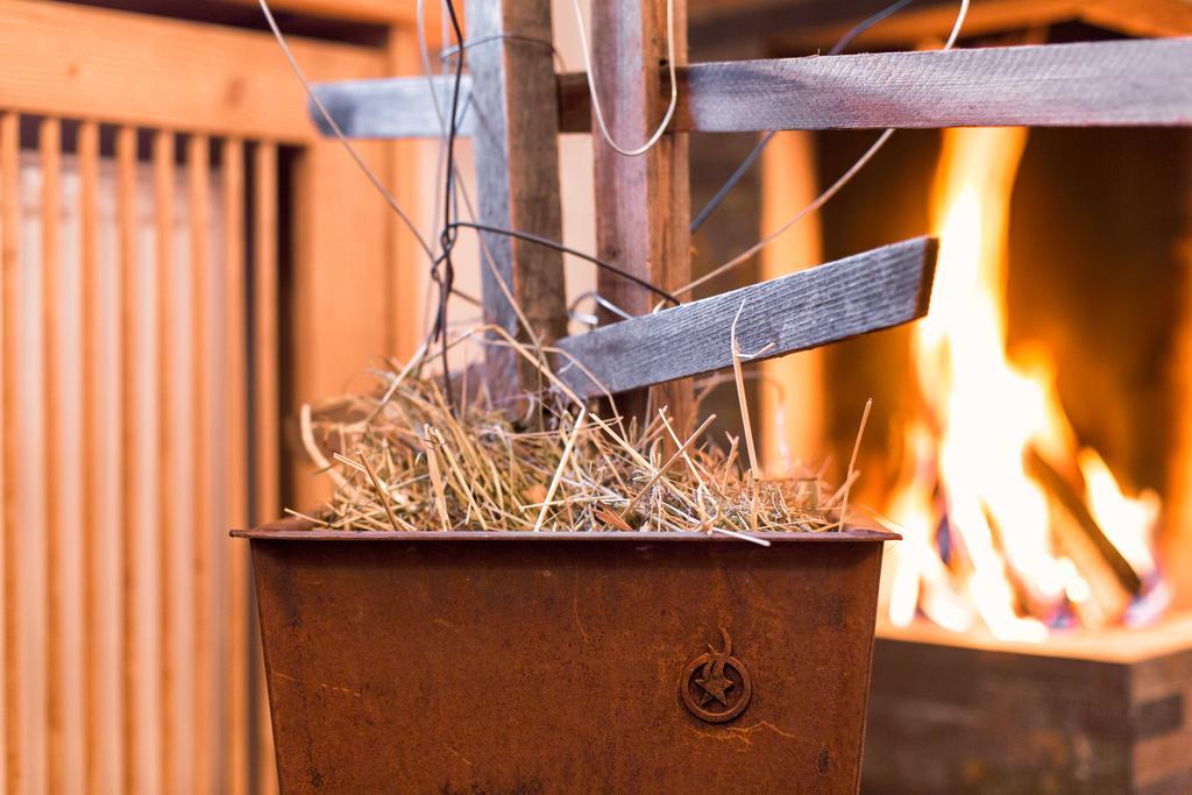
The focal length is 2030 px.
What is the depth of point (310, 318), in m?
1.408
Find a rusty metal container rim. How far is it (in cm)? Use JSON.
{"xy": [637, 538], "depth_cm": 86.7}
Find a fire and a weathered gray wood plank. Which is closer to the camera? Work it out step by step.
Fire: at (998, 447), depth ≈ 176.9 cm
Weathered gray wood plank: at (758, 324), depth ≈ 89.5 cm
Depths: 89.5 < 176.9
Closer to the camera: weathered gray wood plank
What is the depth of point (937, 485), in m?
1.814
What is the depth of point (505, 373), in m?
1.056
